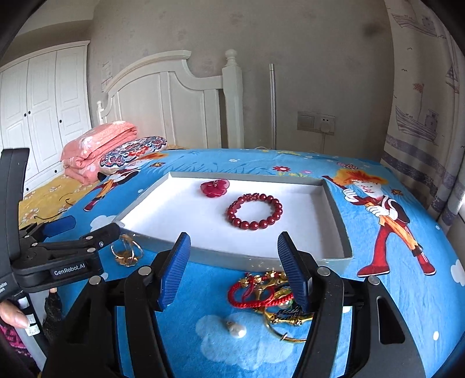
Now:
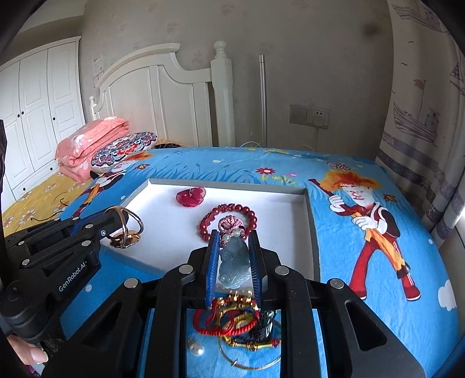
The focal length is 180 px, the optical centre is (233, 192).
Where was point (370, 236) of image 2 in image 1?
[384, 221]
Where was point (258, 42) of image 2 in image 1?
[267, 51]
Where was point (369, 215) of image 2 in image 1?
[380, 205]
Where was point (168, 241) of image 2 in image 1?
[195, 227]
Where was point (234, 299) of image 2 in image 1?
[272, 275]
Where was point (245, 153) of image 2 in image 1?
[259, 154]
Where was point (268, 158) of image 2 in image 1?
[282, 158]
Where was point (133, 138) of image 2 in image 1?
[144, 141]
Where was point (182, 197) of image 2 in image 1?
[206, 187]
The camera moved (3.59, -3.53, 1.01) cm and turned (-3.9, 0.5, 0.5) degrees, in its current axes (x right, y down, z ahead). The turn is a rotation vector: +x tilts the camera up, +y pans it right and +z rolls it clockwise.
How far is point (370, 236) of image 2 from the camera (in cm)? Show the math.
In image 1: (384, 221)
Lens distortion: too large to triangulate
Depth by eye ≈ 20.5 cm
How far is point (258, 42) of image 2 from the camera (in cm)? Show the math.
In image 1: (267, 51)
Lens distortion: too large to triangulate
Depth by eye ≈ 56.5 cm
